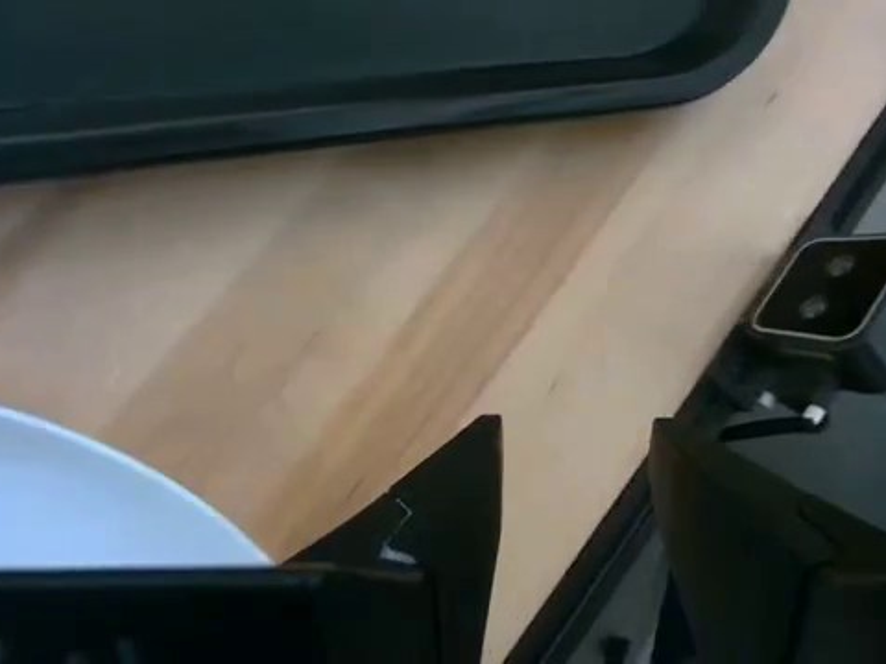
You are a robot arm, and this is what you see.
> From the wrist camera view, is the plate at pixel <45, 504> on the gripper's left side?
Yes.
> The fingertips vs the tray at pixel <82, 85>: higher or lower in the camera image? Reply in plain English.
In the camera image, the fingertips appear lower than the tray at pixel <82, 85>.
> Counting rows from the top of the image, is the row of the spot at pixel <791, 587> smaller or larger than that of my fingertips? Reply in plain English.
The row number is larger for the spot at pixel <791, 587>.
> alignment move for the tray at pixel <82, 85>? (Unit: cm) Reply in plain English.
13.0 cm left and 6.5 cm up in the end effector's frame.
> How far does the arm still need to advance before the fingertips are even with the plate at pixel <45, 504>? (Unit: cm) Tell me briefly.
3.1 cm along the approach axis.
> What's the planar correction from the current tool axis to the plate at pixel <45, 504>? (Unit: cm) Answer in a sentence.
The alignment correction needed for the plate at pixel <45, 504> in the end effector's frame is 13.3 cm left and 3.7 cm down.
